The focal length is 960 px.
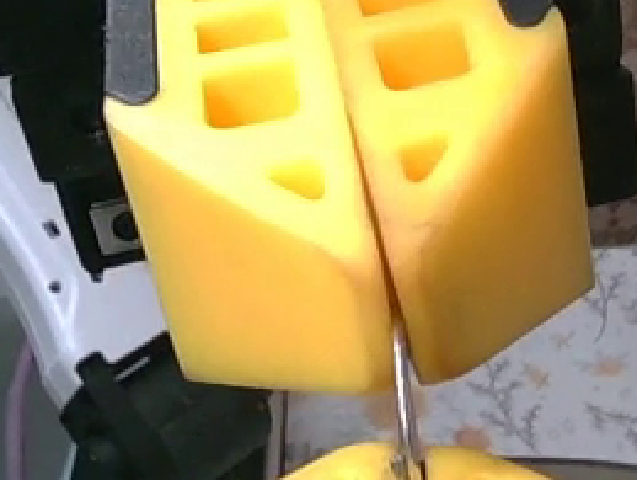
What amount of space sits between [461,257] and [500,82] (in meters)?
0.019

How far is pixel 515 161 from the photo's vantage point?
9.1 centimetres

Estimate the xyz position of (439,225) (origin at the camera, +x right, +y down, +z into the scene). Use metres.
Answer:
(0.011, -0.001, 0.084)

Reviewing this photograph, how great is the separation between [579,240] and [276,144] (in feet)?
0.115

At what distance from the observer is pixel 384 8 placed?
0.366ft

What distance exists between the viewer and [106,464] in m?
0.423

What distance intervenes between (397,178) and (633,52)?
67.7 cm

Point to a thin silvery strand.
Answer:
(399, 397)

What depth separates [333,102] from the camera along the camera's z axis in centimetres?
9.6

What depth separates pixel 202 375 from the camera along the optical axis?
4.30 inches

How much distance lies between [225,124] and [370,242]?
0.028 m

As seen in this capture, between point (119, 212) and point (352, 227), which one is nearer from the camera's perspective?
point (352, 227)

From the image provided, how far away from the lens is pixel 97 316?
438mm

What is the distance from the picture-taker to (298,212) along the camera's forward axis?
3.45 inches

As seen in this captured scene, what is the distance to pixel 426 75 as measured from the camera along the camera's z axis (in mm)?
104

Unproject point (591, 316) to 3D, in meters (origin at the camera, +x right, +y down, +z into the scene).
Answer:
(0.187, 0.052, 0.655)

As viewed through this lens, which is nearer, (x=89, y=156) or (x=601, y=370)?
(x=89, y=156)
